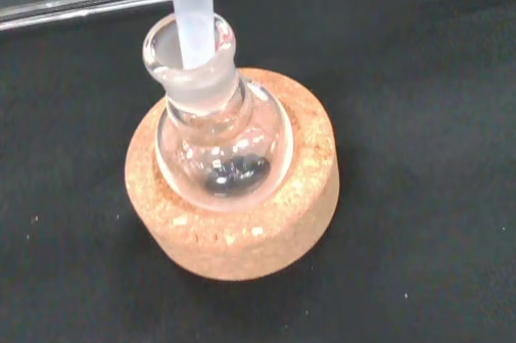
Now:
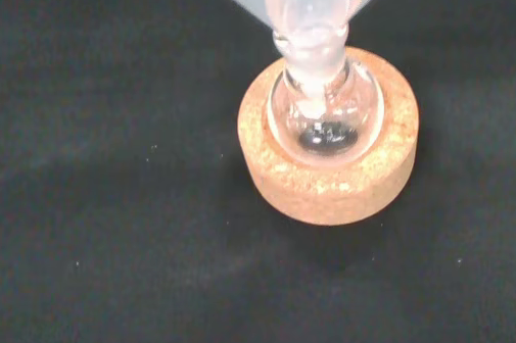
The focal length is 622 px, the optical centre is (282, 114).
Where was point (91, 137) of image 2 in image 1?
out of view
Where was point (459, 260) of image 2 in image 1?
[405, 295]
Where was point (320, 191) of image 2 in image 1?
[229, 241]
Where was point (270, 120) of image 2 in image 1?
[161, 166]
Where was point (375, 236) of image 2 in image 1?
[306, 282]
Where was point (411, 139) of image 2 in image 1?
[328, 161]
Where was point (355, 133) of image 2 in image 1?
[266, 164]
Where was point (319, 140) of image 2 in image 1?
[224, 179]
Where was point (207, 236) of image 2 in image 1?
[107, 318]
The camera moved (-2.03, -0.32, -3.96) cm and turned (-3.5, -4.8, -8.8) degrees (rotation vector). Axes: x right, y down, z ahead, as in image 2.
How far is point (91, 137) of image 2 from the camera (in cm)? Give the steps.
In image 1: out of view, so can't triangulate
Depth by eye ≈ 31.5 cm
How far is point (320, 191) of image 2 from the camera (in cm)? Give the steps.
In image 1: (229, 241)
Lens distortion: small
Corrected for the turn = (229, 241) rotated by (3.5, 4.8, 8.8) degrees = (266, 196)
Shift in x = 266 - 320 = -54 px
Pixels from centre = 266 - 282 = -16 px
Depth = (focal length * move right - pixels from centre * move ahead) / shift = (622 * (-2.03) - (-16) * (-3.96)) / (-54) = (-1262.66 - 63.36) / (-54) = -1326.02 / (-54) = 24.6 cm
